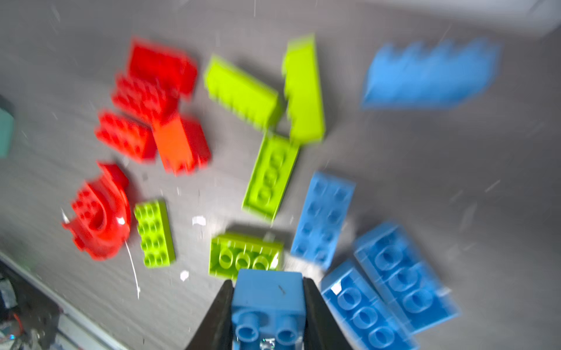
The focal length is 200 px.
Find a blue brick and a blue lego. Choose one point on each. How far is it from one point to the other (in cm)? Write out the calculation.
Blue brick: pixel (330, 191), depth ≈ 15.1 cm
Blue lego: pixel (413, 78), depth ≈ 12.3 cm
Difference across the image ≈ 8.1 cm
Depth difference = 15.1 - 12.3 = 2.8 cm
Distance = √(difference across the image² + depth difference²) = √(8.1² + 2.8²) = 8.6 cm
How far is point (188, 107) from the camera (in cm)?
20.3
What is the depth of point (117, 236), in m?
0.222
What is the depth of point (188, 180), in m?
0.207
